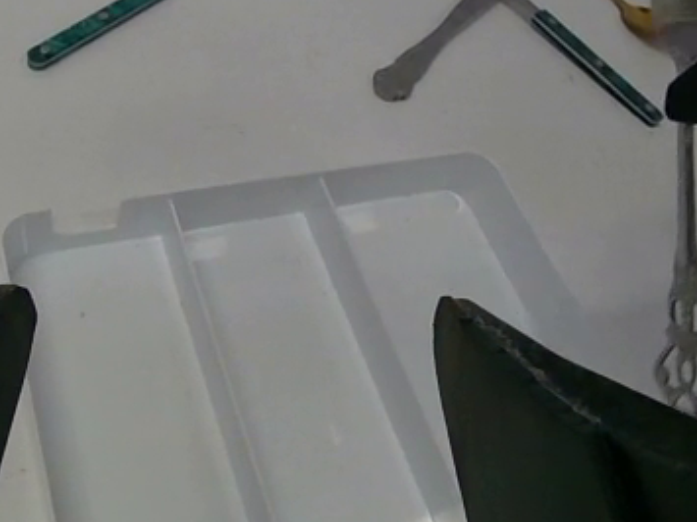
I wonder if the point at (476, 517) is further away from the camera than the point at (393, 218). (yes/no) no
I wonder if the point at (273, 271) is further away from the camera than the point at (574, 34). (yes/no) no
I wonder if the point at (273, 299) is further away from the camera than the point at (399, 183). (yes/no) no
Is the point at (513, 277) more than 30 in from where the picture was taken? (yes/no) no
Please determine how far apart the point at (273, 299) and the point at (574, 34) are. about 12.9 in
